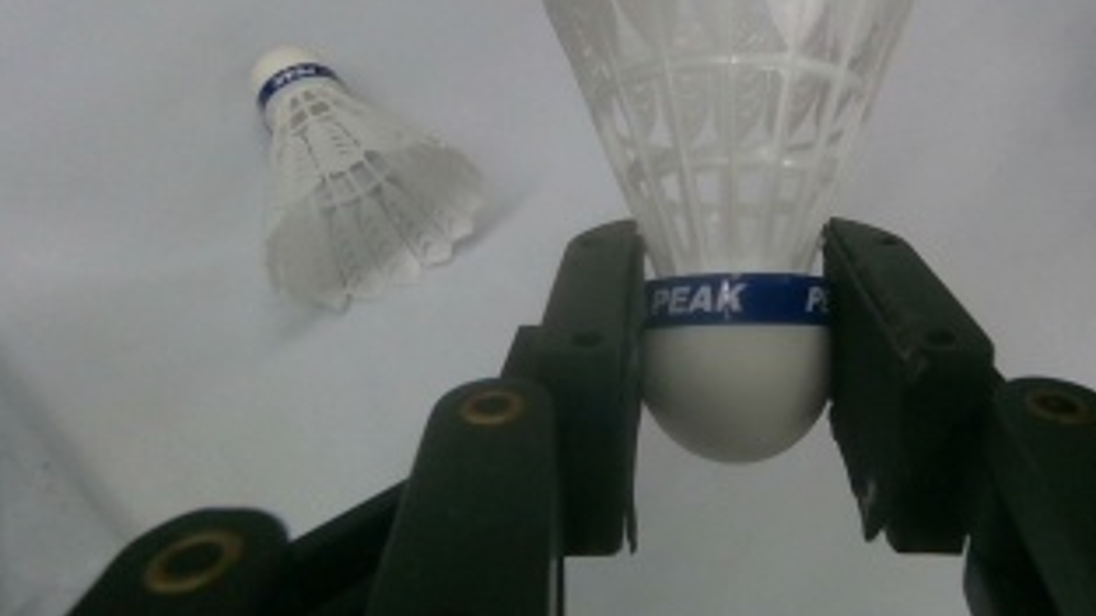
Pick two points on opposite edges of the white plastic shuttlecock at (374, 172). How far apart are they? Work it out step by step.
Physical size ≈ 5.2 cm
Edges: (275, 181), (470, 165)
Apparent size = sqrt((470 - 275)^2 + (181 - 165)^2) = 196 px
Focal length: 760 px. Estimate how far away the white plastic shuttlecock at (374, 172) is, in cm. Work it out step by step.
Depth = focal length * physical size / apparent size = 760 * 5.2 / 196 = 20.2 cm
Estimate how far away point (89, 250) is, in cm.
22.1
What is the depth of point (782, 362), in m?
0.080
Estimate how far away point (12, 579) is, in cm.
19.1
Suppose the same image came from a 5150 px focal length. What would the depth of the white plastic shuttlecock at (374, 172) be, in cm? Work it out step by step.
Depth = focal length * physical size / apparent size = 5150 * 5.2 / 196 = 136.6 cm
